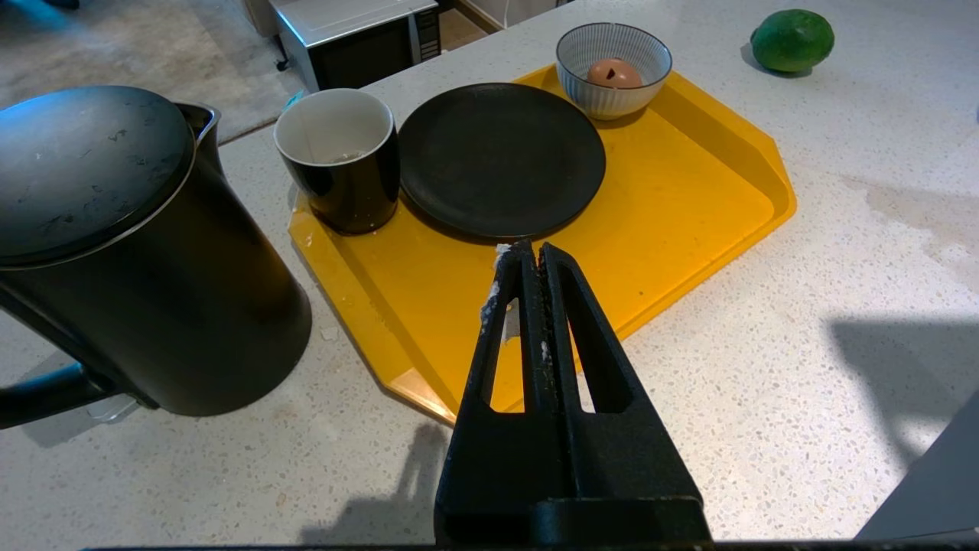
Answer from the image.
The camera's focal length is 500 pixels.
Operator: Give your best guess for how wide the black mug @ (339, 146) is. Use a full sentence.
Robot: To fit around the black mug @ (339, 146), the fingers should spread 8.5 cm.
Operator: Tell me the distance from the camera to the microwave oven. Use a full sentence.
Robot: Judging by eye, the microwave oven is 163.7 cm from the camera.
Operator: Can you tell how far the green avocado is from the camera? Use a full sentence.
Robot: From the viewpoint of this photo, the green avocado is 55.8 cm away.
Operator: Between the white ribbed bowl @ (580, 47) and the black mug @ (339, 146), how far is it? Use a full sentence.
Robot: The direct distance between the black mug @ (339, 146) and the white ribbed bowl @ (580, 47) works out to 28.3 cm.
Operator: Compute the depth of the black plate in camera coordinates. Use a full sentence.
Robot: From the lens, the black plate is about 48.7 cm away.
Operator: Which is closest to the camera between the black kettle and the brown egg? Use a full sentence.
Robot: Comparing how far the black kettle and the brown egg are from the camera, the nearer is the black kettle.
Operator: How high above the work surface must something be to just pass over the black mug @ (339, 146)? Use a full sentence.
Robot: Measured up from the work surface, the highest point of the black mug @ (339, 146) is at 10.1 cm.
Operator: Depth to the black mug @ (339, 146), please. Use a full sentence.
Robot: From where the picture was taken, the black mug @ (339, 146) is about 43.2 cm away.
